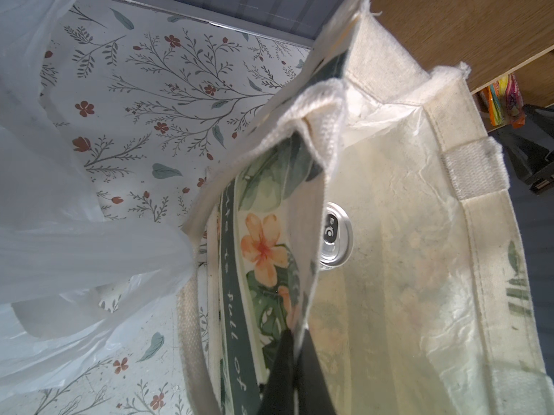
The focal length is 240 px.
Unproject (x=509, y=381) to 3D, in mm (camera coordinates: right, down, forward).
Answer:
(158, 111, 155)

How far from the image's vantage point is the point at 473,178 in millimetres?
182

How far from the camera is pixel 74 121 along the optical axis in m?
0.275

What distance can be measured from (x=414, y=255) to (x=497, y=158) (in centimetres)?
9.3

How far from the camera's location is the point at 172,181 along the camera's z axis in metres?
0.306

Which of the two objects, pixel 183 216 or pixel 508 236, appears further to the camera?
pixel 183 216

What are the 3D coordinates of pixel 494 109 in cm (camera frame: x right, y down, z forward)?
(36.3, -15.3, 37.9)

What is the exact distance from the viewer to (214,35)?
1.249 feet

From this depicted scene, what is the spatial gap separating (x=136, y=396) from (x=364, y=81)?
32.5 cm

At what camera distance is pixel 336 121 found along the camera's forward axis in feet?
0.257

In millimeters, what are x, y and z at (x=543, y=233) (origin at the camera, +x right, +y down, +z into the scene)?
(592, 54, 498)

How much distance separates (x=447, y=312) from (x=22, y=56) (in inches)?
18.32

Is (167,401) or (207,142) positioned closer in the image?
(167,401)

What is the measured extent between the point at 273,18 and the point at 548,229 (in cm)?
70.8

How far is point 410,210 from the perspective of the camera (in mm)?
208

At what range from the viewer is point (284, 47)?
0.443m

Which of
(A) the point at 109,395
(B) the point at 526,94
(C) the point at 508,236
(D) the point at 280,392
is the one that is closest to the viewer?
(D) the point at 280,392

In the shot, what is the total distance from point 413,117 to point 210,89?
0.911ft

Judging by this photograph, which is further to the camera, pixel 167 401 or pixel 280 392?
pixel 167 401

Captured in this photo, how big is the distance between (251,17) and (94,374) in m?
0.522

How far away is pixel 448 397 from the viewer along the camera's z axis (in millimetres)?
168

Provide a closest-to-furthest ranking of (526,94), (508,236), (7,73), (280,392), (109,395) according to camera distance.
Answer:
(280,392), (508,236), (109,395), (7,73), (526,94)

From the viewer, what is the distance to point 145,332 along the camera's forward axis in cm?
26.1
